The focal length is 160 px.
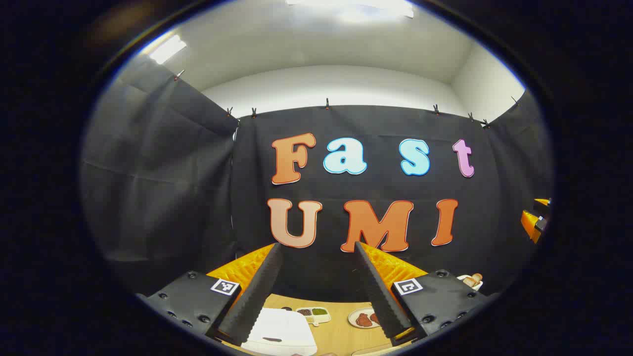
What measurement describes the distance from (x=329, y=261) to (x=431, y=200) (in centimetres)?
62.1

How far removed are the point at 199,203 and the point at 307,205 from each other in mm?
612

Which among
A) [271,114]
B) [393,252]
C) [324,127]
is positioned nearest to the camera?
[393,252]

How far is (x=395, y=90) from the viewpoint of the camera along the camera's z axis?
5.576 feet

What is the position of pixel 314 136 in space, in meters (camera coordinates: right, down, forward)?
(-0.010, -0.297, 0.906)

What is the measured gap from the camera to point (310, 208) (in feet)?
2.623

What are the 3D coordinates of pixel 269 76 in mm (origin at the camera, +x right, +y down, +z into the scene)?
(-702, -1781, 1842)

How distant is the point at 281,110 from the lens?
106.0cm

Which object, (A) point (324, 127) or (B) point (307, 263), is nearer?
(B) point (307, 263)

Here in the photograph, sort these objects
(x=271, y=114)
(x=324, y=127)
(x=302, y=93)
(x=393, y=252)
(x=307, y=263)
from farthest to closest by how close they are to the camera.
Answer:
1. (x=302, y=93)
2. (x=271, y=114)
3. (x=324, y=127)
4. (x=307, y=263)
5. (x=393, y=252)

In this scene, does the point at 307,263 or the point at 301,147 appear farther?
the point at 301,147

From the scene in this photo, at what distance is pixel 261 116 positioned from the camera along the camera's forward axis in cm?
109.1

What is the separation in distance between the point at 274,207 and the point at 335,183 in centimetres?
38.6

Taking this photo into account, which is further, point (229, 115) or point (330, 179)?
point (229, 115)

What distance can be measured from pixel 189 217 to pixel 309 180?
27.57 inches

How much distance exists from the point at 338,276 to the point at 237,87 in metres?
2.850

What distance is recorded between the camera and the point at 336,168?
31.74 inches

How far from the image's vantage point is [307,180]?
2.785 feet

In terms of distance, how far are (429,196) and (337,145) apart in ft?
1.906

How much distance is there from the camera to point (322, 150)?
868mm

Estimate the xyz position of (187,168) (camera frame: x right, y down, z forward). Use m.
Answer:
(-0.679, -0.068, 0.633)

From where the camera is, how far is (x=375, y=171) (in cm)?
75.5

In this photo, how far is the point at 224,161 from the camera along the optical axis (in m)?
0.972
